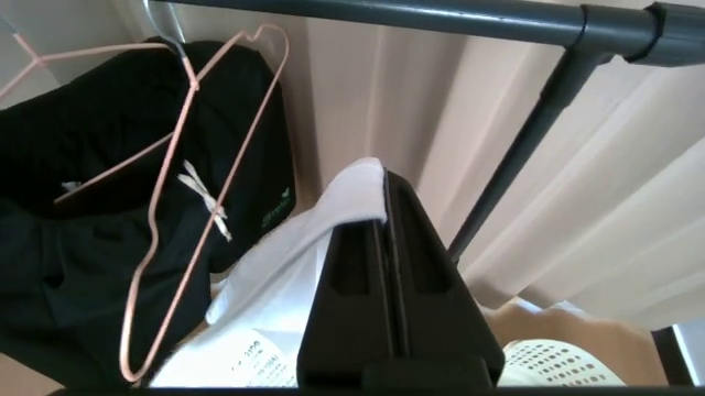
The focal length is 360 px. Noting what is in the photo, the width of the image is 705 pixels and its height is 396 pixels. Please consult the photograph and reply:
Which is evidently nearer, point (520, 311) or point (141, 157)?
point (141, 157)

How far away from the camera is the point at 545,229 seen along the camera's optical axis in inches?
34.40

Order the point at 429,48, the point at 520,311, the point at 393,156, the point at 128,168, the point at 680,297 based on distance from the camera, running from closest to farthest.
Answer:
the point at 128,168, the point at 429,48, the point at 393,156, the point at 680,297, the point at 520,311

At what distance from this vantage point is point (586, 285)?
110.2 centimetres

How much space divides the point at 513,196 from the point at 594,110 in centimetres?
25.2

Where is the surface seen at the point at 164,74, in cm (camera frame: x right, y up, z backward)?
(-20.9, 13.9, -39.3)

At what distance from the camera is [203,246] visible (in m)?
0.571

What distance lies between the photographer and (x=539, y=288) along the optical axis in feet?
3.869

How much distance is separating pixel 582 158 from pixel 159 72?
66.5cm

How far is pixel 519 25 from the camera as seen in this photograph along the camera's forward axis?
211 millimetres

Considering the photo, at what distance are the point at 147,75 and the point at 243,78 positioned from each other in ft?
0.361

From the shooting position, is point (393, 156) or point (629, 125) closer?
point (629, 125)

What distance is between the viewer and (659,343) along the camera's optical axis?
127.2cm

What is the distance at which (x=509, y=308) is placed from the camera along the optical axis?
53.73 inches

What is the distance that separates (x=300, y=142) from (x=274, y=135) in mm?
102

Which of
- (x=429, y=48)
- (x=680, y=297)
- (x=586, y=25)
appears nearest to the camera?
(x=586, y=25)

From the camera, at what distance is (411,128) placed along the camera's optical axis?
62.8 cm

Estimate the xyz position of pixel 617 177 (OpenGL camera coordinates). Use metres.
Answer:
(0.497, 0.039, -0.665)

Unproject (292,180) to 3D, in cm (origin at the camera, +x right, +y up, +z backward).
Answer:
(-12.2, 3.6, -72.9)

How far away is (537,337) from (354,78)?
1.222m

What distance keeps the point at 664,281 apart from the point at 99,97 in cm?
135.4

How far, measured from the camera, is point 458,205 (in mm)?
887

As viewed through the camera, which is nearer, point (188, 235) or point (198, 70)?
point (198, 70)
